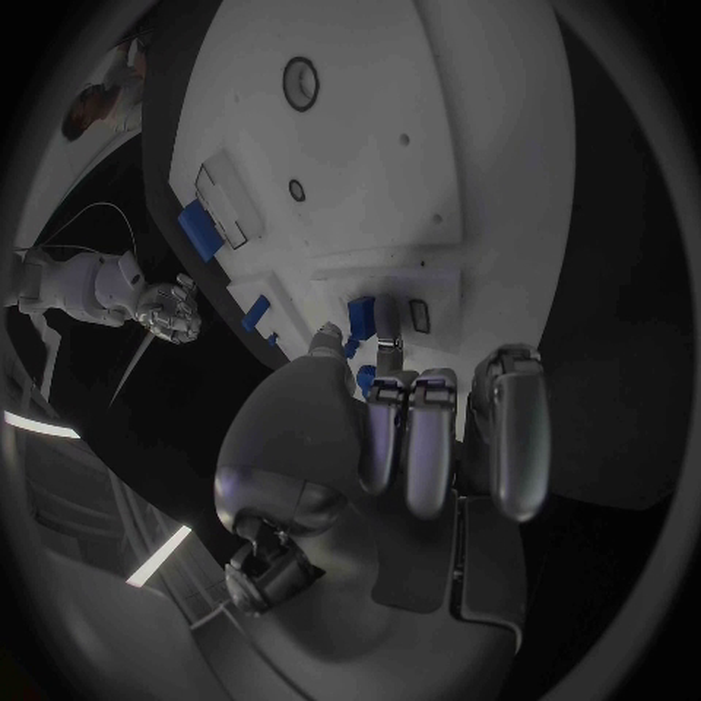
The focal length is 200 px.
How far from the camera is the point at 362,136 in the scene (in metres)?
0.067

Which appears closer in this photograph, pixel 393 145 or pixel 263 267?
pixel 393 145

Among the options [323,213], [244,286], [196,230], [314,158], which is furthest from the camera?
[244,286]

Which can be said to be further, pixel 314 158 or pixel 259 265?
pixel 259 265

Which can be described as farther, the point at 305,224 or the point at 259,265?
the point at 259,265

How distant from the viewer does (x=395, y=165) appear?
0.229ft

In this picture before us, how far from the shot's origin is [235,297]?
28.4 centimetres

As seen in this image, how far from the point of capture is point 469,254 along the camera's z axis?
0.282ft

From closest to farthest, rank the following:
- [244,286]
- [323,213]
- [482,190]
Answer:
1. [482,190]
2. [323,213]
3. [244,286]

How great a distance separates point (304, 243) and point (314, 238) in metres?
0.013

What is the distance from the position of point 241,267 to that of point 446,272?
9.76 inches

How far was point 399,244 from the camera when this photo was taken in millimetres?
96

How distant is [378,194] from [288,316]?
0.169 meters

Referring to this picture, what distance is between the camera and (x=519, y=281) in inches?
3.02

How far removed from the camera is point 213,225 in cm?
18.5

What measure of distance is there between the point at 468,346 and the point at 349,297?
0.092 m

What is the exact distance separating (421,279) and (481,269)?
0.109 feet

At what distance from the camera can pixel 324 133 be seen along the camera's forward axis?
0.072 m

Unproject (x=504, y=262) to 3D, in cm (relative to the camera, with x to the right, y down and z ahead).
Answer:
(7.4, -3.5, 7.6)

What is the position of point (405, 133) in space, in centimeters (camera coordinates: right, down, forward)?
(2.0, -6.9, 5.9)

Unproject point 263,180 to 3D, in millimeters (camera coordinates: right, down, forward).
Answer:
(-66, -102, 118)

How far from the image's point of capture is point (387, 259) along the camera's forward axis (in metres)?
0.117

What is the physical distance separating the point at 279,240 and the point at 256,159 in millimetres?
60
